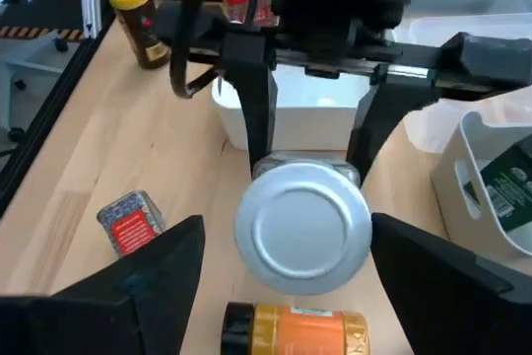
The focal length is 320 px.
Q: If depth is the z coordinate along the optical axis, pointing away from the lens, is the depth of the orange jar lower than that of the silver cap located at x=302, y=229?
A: no
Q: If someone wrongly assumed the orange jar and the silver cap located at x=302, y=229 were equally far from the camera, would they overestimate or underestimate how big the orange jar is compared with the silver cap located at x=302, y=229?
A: underestimate
